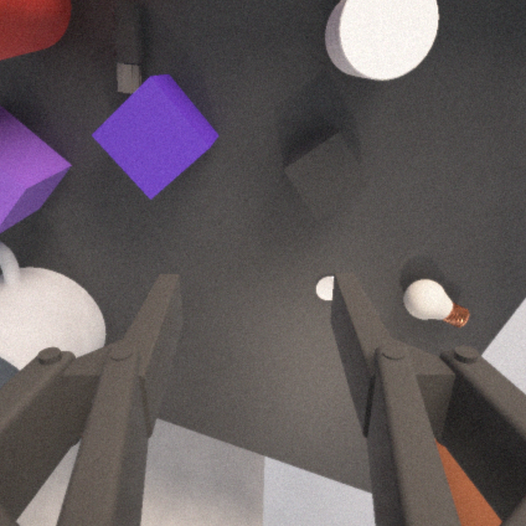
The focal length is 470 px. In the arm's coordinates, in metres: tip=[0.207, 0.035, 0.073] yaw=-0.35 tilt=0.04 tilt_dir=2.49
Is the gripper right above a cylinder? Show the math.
Cylinder: pixel (381, 32)
Spot straight below the gripper: (266, 178)
Gap right in the image ≈ 0.050 m
Gap up in the image ≈ 0.076 m
Image right, in the arm's axes = (cos(yaw), sin(yaw)) = (cos(-0.35), sin(-0.35)) = (0.939, -0.343)
Image up, in the arm's axes = (-sin(yaw), cos(yaw)) = (0.343, 0.939)
Move = gap right × image right + gap up × image up = 0.050 × (0.939, -0.343) + 0.076 × (0.343, 0.939) = (0.073, 0.054) m
Goal = tip + move = (0.207, 0.035) + (0.073, 0.054) = (0.280, 0.089) m
Distance to move = √(0.073² + 0.054²) = 0.091 m
Lined up (within 0.02 m)? 0.091 ≥ 0.02, so no
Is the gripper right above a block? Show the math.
Block: pixel (155, 134)
Spot straight below the gripper: (266, 178)
Gap right in the image ≈ -0.055 m
Gap up in the image ≈ 0.032 m
Image right, in the arm's axes = (cos(yaw), sin(yaw)) = (cos(-0.35), sin(-0.35)) = (0.939, -0.343)
Image up, in the arm's axes = (-sin(yaw), cos(yaw)) = (0.343, 0.939)
Move = gap right × image right + gap up × image up = -0.055 × (0.939, -0.343) + 0.032 × (0.343, 0.939) = (-0.041, 0.049) m
Goal = tip + move = (0.207, 0.035) + (-0.041, 0.049) = (0.166, 0.084) m
Distance to move = √((-0.041)² + 0.049²) = 0.064 m
Lined up (within 0.02 m)? 0.064 ≥ 0.02, so no
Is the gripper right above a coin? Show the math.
Coin: pixel (325, 287)
Spot straight below the gripper: (266, 178)
Gap right in the image ≈ 0.042 m
Gap up in the image ≈ -0.073 m
Image right, in the arm's axes = (cos(yaw), sin(yaw)) = (cos(-0.35), sin(-0.35)) = (0.939, -0.343)
Image up, in the arm's axes = (-sin(yaw), cos(yaw)) = (0.343, 0.939)
Move = gap right × image right + gap up × image up = 0.042 × (0.939, -0.343) + (-0.073) × (0.343, 0.939) = (0.014, -0.083) m
Goal = tip + move = (0.207, 0.035) + (0.014, -0.083) = (0.221, -0.048) m
Distance to move = √(0.014² + (-0.083)²) = 0.084 m
Lined up (within 0.02 m)? 0.084 ≥ 0.02, so no
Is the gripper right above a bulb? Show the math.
Bulb: pixel (433, 303)
Spot straight below the gripper: (266, 178)
Gap right in the image ≈ 0.107 m
Gap up in the image ≈ -0.073 m
Image right, in the arm's axes = (cos(yaw), sin(yaw)) = (cos(-0.35), sin(-0.35)) = (0.939, -0.343)
Image up, in the arm's axes = (-sin(yaw), cos(yaw)) = (0.343, 0.939)
Move = gap right × image right + gap up × image up = 0.107 × (0.939, -0.343) + (-0.073) × (0.343, 0.939) = (0.075, -0.105) m
Goal = tip + move = (0.207, 0.035) + (0.075, -0.105) = (0.282, -0.070) m
Distance to move = √(0.075² + (-0.105)²) = 0.129 m
Lined up (within 0.02 m)? 0.129 ≥ 0.02, so no
